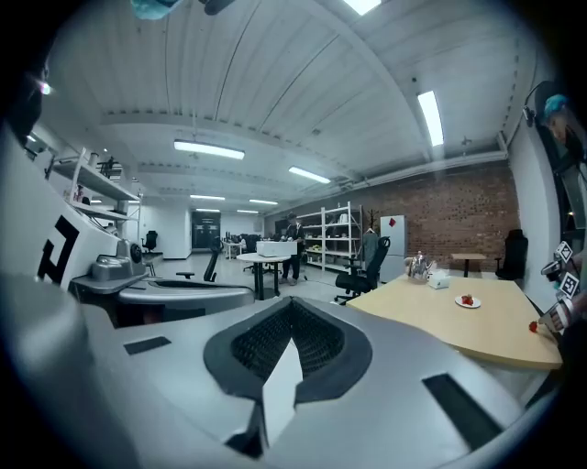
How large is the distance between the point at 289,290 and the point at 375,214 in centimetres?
290.9

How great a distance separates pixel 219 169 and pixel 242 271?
9.825 ft

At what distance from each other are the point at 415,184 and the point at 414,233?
1.128 m

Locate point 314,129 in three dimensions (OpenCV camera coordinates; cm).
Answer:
(34.7, -168.9, 198.2)

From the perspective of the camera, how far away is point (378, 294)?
2.390ft

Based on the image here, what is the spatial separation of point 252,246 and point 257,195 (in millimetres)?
2277

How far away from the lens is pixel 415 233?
100.20 inches

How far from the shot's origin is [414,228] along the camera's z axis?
8.417ft

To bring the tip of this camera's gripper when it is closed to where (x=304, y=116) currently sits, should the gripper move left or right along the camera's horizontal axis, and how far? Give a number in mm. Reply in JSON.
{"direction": "right", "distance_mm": 167}

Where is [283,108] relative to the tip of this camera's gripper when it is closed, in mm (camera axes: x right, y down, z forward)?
(-123, -1754, 1435)

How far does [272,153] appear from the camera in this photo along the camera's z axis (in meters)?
2.707

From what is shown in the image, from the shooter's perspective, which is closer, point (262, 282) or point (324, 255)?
point (262, 282)

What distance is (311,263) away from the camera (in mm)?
4758

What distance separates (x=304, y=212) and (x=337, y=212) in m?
1.964

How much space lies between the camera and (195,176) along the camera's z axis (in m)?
3.178

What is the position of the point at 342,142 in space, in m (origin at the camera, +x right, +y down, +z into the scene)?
(0.936, -1.685, 2.280)

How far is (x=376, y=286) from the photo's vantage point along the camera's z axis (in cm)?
167.9

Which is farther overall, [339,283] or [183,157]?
[183,157]

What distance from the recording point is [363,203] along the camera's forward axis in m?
3.663

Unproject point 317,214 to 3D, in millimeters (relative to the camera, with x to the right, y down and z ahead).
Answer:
(818, -543, 4535)

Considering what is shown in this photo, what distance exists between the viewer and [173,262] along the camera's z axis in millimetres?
4477

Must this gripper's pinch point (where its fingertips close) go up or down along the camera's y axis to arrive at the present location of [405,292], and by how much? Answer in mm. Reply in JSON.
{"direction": "down", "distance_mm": 339}

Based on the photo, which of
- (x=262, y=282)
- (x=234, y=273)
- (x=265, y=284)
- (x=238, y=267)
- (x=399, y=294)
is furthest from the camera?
(x=238, y=267)

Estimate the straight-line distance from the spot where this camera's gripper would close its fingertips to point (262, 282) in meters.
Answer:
2.350

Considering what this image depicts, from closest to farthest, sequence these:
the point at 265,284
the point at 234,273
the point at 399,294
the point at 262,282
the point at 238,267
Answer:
the point at 399,294, the point at 262,282, the point at 265,284, the point at 234,273, the point at 238,267

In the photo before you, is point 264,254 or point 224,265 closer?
point 264,254

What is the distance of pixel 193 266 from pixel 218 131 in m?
4.483
